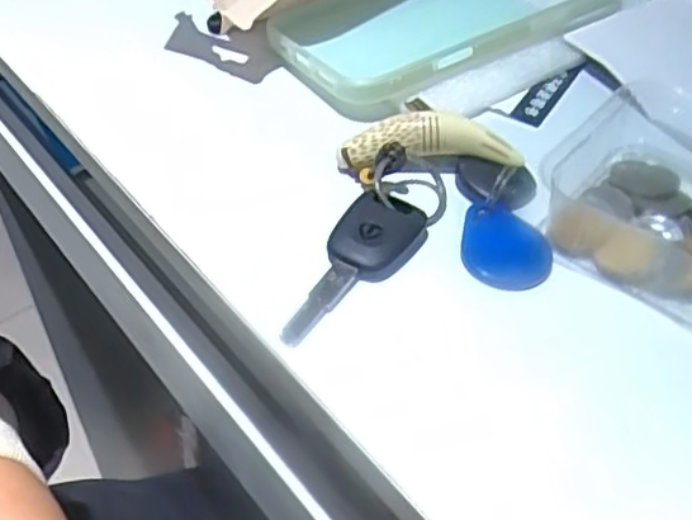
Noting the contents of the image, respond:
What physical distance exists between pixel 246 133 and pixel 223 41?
142 mm

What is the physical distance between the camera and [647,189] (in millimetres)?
299

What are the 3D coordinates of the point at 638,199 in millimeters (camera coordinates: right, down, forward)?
(108, -22, 297)

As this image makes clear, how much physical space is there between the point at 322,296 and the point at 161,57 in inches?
10.41

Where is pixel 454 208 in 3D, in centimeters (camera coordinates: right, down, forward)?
(4.1, -2.0, 30.1)

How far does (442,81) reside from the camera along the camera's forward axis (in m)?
0.344

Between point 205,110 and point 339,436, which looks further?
point 205,110

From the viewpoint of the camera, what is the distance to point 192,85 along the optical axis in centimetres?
49.1

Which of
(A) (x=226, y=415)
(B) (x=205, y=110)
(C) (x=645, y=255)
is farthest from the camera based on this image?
(B) (x=205, y=110)

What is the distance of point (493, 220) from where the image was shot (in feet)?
0.951

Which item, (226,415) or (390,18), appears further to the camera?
(390,18)

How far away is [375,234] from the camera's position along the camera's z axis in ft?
0.894

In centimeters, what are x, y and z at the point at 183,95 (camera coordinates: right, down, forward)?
(-11.0, -11.0, 50.4)

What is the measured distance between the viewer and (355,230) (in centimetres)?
27.5

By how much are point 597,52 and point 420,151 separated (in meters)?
0.120

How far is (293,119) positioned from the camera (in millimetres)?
488

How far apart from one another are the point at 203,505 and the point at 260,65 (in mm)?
350

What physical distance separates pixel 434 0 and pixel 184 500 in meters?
0.390

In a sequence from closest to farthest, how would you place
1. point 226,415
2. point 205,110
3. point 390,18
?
1. point 226,415
2. point 390,18
3. point 205,110

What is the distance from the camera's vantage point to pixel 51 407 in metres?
0.267

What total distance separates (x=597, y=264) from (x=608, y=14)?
155mm

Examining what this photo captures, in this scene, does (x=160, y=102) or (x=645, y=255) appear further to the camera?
(x=160, y=102)

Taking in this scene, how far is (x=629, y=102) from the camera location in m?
0.308
